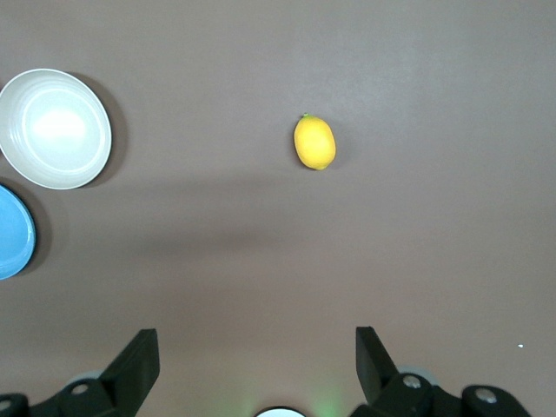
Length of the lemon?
9.1cm.
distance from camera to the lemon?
52.1cm.
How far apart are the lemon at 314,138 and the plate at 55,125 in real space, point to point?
44.4cm.
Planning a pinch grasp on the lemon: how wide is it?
6.1cm.
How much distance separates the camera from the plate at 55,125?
57.3cm.
